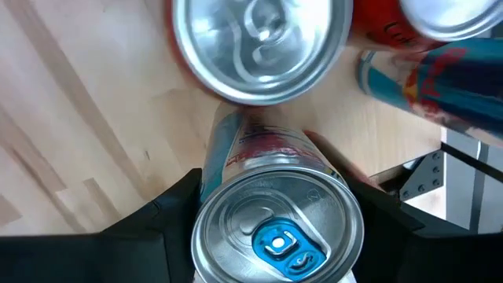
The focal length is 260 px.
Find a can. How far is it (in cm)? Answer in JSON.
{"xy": [278, 233], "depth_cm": 7.3}
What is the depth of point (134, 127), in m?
0.252
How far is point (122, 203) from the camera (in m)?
0.283
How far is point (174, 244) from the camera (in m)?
0.069
